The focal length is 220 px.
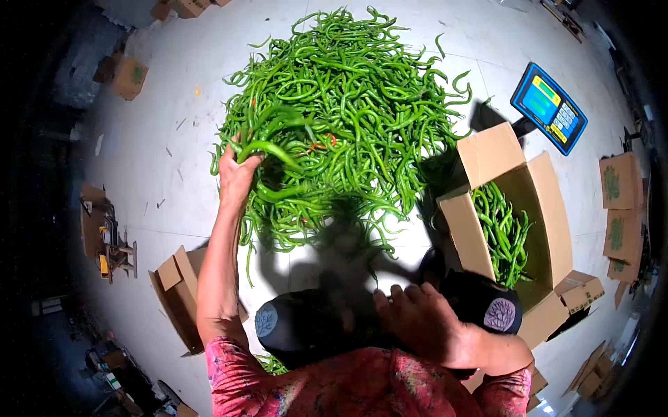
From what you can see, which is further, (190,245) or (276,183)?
(190,245)

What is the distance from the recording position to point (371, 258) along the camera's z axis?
0.697 m

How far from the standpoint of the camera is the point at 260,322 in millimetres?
309

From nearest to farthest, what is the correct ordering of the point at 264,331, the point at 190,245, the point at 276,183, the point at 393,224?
the point at 264,331 < the point at 276,183 < the point at 393,224 < the point at 190,245

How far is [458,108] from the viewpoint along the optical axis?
674mm

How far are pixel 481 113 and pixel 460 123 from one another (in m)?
0.145

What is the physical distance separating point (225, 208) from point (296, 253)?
46.5 centimetres

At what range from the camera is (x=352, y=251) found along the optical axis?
69.1 cm

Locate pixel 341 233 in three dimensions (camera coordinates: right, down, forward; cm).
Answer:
(0.3, 7.3, 68.6)

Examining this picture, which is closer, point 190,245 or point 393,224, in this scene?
point 393,224

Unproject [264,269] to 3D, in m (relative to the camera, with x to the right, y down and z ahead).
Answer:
(-0.291, 0.227, 0.767)

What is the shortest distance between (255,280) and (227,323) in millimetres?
506

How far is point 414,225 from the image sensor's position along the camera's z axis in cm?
70.9

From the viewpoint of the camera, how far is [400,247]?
700 mm

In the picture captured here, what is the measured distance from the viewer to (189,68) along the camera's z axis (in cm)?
81.4

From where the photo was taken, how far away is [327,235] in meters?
0.697

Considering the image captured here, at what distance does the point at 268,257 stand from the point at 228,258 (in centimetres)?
45.6

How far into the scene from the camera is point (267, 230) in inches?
27.57

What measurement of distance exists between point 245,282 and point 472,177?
83.2 centimetres

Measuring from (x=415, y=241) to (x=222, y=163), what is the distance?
633 millimetres

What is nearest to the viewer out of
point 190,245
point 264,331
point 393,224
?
point 264,331

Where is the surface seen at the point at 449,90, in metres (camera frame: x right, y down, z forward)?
(0.434, -0.482, 0.676)
